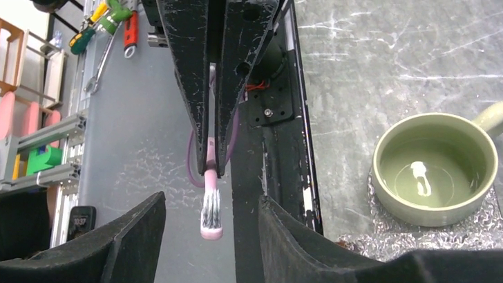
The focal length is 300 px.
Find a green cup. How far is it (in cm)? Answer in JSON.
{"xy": [434, 157], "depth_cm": 33.0}
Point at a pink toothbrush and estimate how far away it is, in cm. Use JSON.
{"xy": [211, 226], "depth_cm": 12.8}
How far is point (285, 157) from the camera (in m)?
0.429
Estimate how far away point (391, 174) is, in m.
0.356
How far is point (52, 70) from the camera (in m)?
2.493
